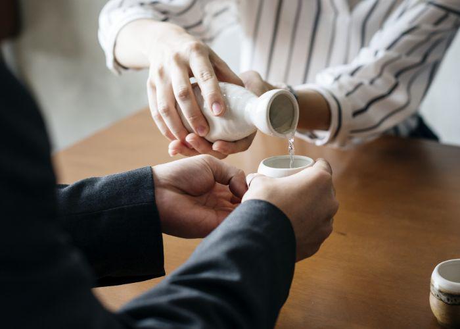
Input: How much does the white sake cup seen at (283, 166) measure along its longest side? Tell me briefly.
Output: Around 54 millimetres, longest side.
Input: length the ceramic cup at table edge seen at (445, 295) please
Tell me briefly.
Output: It's 54 millimetres long.
